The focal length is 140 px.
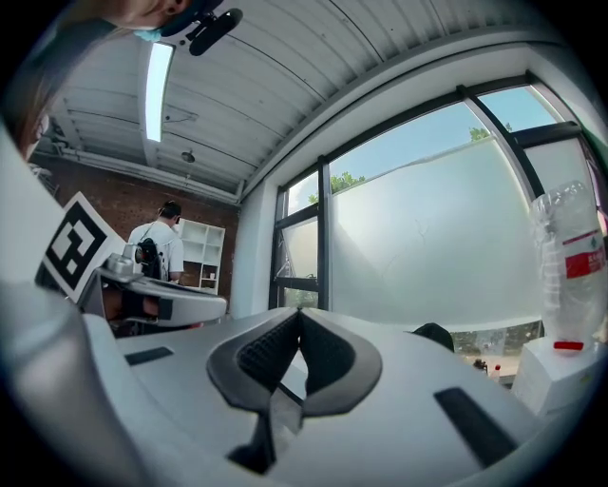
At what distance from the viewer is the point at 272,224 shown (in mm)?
2074

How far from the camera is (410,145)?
0.914 m

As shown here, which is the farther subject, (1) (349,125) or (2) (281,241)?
(2) (281,241)

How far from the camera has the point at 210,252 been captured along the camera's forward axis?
7.064 feet

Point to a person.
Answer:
[161,248]

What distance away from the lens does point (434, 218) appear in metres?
0.758

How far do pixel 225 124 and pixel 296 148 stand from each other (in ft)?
3.166

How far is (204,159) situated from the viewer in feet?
6.110

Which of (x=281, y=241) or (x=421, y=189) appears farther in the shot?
(x=281, y=241)

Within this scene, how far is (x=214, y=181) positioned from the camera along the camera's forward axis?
2.439 meters

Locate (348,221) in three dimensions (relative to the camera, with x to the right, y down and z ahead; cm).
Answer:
(41.9, -17.4, 129.1)

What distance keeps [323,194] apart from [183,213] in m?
2.404

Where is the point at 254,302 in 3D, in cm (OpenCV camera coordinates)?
(-61.6, 79.5, 167.7)

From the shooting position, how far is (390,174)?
3.394 ft

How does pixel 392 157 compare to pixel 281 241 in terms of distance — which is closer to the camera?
pixel 392 157

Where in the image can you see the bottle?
[570,266]

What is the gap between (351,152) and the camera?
1403 mm

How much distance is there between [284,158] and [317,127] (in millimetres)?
611

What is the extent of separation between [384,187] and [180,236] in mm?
2694
